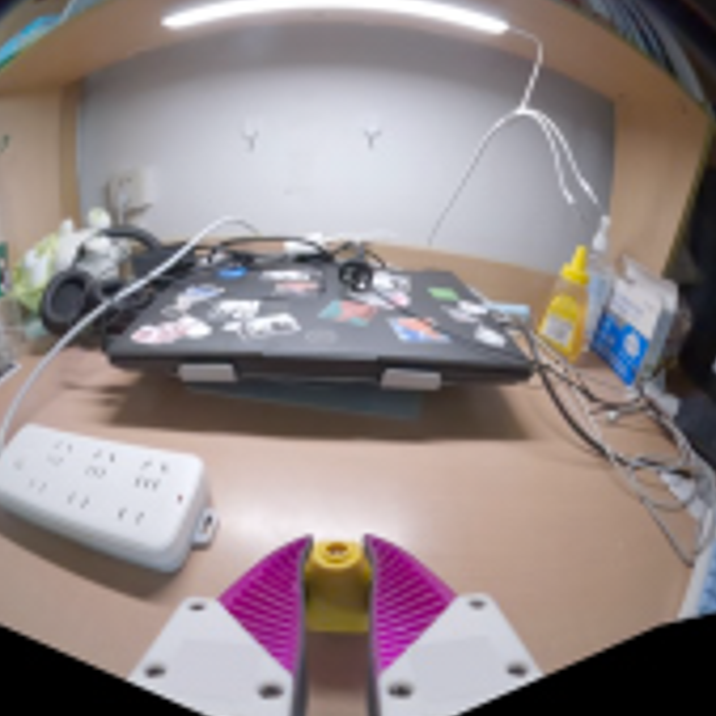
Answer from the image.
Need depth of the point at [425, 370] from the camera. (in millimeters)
Around 275mm.
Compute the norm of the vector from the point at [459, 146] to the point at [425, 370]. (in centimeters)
roughly 53.0cm
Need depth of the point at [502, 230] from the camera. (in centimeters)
Close to 66.9cm.
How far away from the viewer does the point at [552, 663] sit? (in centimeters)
It's 12.6cm away.
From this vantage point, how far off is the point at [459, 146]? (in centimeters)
Around 58.6cm.
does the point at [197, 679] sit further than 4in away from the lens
No.
